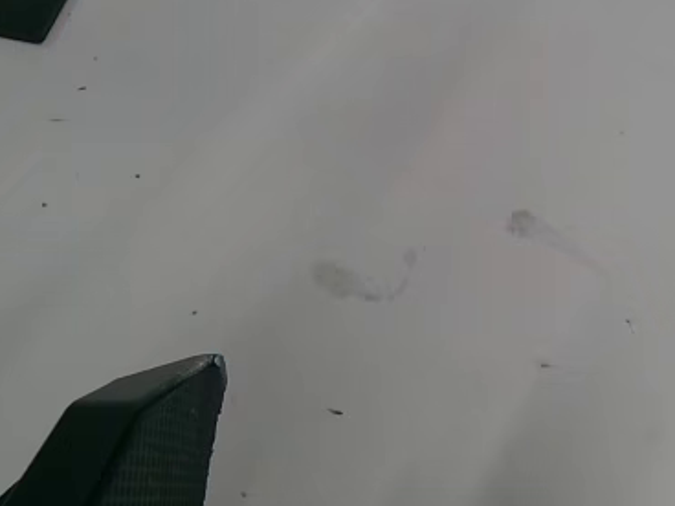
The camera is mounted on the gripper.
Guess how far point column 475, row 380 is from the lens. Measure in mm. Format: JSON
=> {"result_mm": 163}
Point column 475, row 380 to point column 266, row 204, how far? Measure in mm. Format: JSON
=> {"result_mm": 70}
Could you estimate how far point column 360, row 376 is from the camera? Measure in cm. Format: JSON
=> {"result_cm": 16}
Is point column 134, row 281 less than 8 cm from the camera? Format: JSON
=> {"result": false}
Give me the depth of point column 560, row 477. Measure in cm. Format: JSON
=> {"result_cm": 15}
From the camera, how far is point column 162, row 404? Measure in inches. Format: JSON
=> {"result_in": 3}
